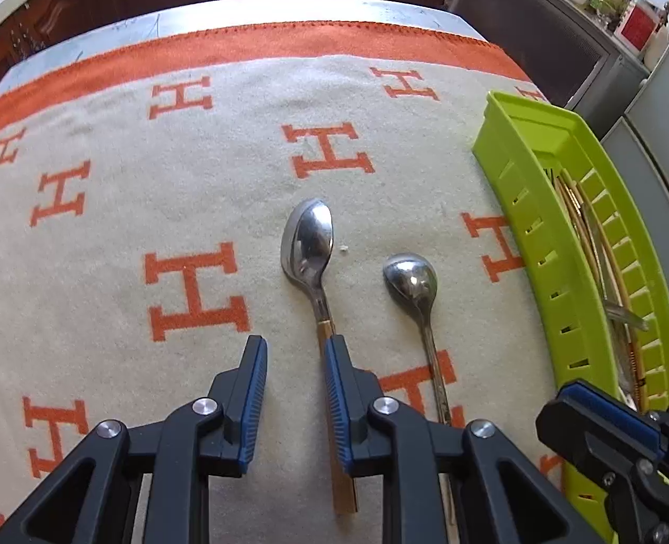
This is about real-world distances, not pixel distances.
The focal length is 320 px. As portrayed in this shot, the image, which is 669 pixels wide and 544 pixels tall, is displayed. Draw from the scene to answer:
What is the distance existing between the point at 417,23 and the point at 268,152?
0.301 metres

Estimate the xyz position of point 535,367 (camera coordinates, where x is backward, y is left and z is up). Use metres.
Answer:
(-0.150, -0.114, -0.054)

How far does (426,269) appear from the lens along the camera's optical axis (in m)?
0.157

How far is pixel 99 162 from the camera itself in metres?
0.157

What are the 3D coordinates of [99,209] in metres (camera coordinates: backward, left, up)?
(-0.145, 0.132, 0.034)

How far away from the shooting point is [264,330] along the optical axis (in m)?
0.138

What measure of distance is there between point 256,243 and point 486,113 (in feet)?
0.542

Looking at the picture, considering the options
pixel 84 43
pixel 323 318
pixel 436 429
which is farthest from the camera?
pixel 84 43

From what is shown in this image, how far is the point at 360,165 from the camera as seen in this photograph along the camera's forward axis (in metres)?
0.182

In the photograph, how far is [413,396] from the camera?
136 millimetres

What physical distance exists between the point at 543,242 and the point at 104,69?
0.365 m

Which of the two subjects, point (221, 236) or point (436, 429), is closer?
point (436, 429)

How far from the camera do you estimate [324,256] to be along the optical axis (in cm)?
14.6

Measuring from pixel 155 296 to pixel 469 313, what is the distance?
0.509 ft

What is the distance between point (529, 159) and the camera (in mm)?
149

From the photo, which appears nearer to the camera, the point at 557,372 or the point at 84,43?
the point at 557,372

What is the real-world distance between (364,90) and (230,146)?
4.38 inches

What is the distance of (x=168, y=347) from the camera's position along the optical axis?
12.7 centimetres

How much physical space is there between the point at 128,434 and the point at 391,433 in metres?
0.068

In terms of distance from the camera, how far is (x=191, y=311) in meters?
0.135

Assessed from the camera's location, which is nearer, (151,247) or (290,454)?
(290,454)

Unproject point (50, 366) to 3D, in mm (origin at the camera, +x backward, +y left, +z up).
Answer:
(-109, 139, -51)

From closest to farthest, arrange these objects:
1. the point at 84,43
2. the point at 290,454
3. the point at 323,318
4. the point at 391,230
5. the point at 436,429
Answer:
the point at 436,429 < the point at 290,454 < the point at 323,318 < the point at 391,230 < the point at 84,43
